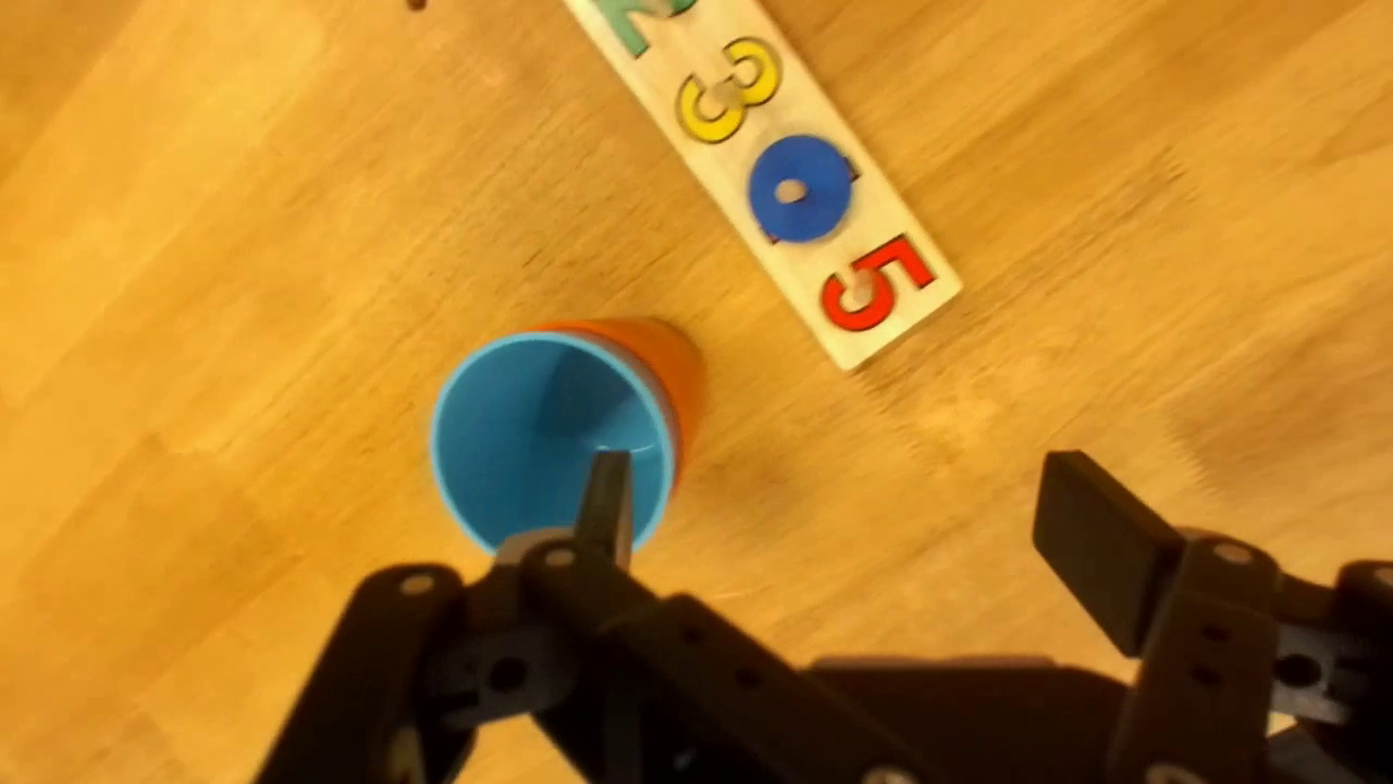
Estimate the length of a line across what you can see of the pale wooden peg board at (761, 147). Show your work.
True span: about 5.4 cm
Edges: (707, 188), (827, 98)
Apparent span = sqrt((827 - 707)^2 + (188 - 98)^2) = 150 px
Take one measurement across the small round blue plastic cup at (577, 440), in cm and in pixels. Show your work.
True span: about 8.3 cm
Edges: (430, 444), (676, 438)
Apparent span = sqrt((676 - 430)^2 + (444 - 438)^2) = 246 px
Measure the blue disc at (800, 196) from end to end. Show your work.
True span: about 3.8 cm
Edges: (800, 135), (800, 242)
Apparent span = 242 - 135 = 107 px
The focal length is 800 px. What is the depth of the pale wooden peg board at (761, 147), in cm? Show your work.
Distance = focal length * true span / apparent span = 800 * 5.4 / 150 = 28.8 cm
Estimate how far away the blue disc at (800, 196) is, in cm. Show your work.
Distance = focal length * true span / apparent span = 800 * 3.8 / 107 = 28.4 cm
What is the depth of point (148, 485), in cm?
40.8
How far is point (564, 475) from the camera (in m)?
0.33
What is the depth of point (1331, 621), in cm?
11.2
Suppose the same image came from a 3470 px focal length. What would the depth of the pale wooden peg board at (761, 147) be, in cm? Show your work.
Distance = focal length * true span / apparent span = 3470 * 5.4 / 150 = 124.9 cm
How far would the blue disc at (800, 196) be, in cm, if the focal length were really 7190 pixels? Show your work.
Distance = focal length * true span / apparent span = 7190 * 3.8 / 107 = 255.3 cm
